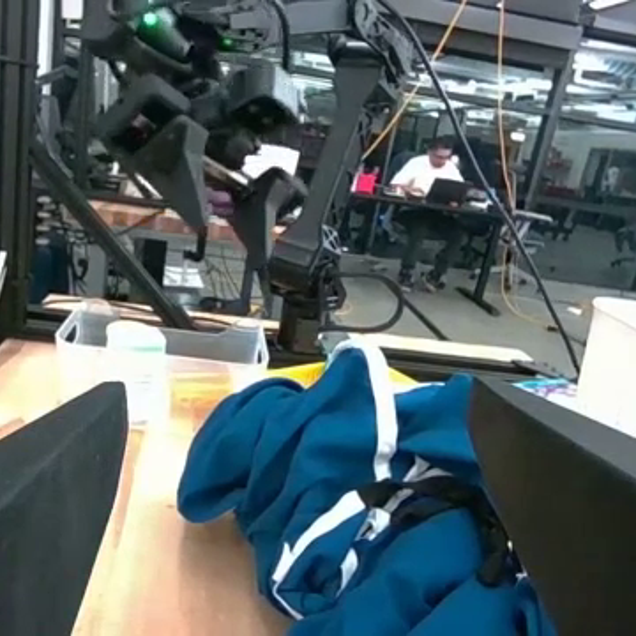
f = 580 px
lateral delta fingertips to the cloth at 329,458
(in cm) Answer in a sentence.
The horizontal offset in the image from the tool tip to the cloth at 329,458 is 2.9cm right.

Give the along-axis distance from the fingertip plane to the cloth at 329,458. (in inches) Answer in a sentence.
The axial distance from the jaws to the cloth at 329,458 is 7.1in.

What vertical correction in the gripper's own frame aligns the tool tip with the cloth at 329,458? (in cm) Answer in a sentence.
The up/down move of the end effector in its own frame that lines it up with the cloth at 329,458 is 13.4cm down.

